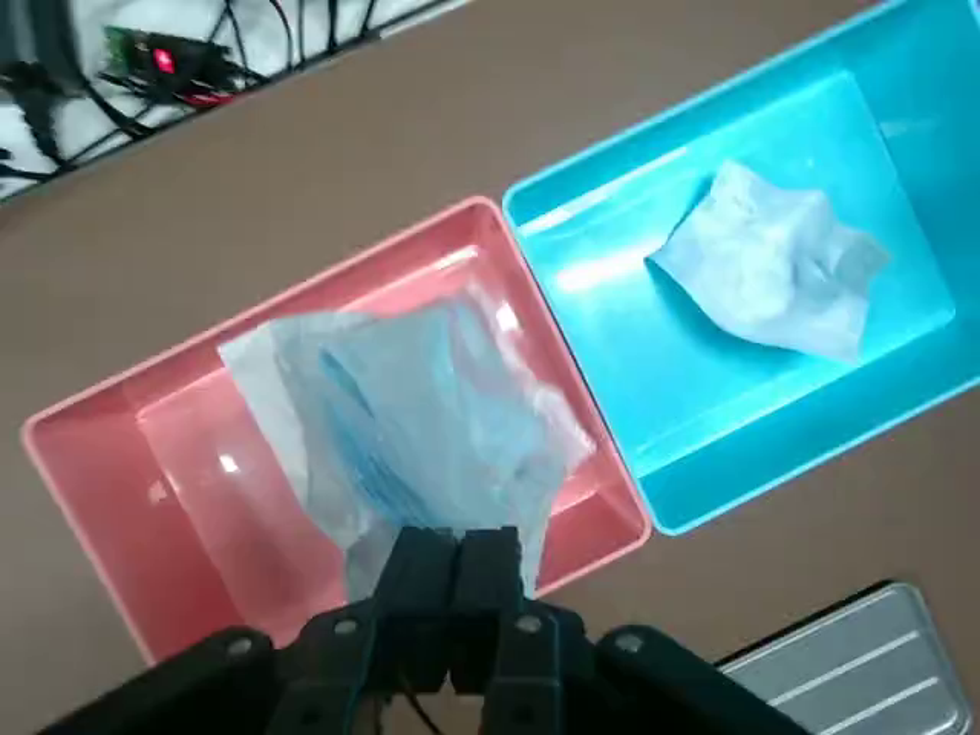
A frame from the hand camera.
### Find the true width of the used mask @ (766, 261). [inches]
Around 6 inches.

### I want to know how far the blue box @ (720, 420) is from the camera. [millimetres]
Around 470 millimetres.

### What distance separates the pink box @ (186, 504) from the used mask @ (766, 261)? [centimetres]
Around 49 centimetres.

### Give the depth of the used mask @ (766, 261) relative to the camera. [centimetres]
Around 46 centimetres.

